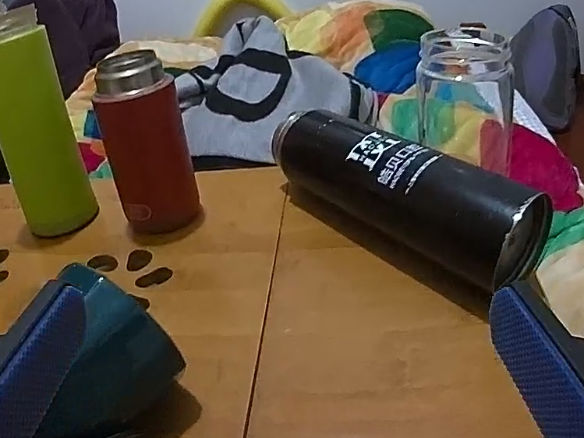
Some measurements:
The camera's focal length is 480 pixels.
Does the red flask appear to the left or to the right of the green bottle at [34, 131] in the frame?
Right.
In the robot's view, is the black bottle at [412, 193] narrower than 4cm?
Nope.
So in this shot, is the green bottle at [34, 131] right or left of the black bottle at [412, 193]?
Left.
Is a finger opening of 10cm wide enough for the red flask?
Yep.
